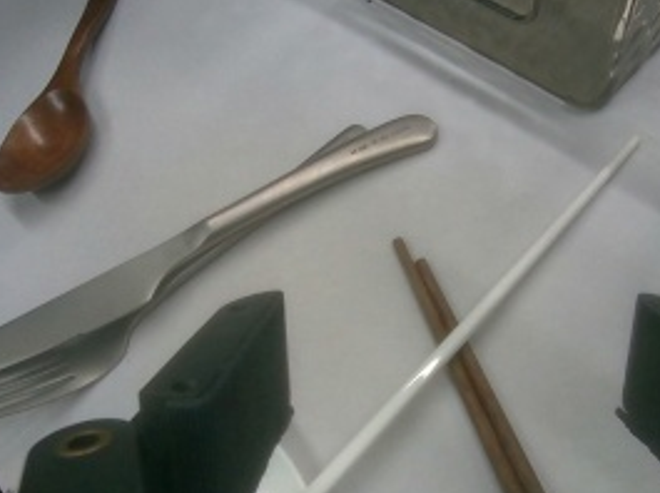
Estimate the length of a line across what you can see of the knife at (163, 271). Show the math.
Real size ~ 1.7 cm
Endpoints: (152, 249), (173, 288)
Apparent size = sqrt((173 - 152)**2 + (288 - 249)**2) = 44 px
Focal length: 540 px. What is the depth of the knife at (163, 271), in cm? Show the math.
Depth = focal length * real size / apparent size = 540 * 1.7 / 44 = 20.9 cm
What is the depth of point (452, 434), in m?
0.186
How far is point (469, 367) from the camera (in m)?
0.192
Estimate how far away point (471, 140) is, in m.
0.235
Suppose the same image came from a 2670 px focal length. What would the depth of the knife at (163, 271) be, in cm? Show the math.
Depth = focal length * real size / apparent size = 2670 * 1.7 / 44 = 103.2 cm
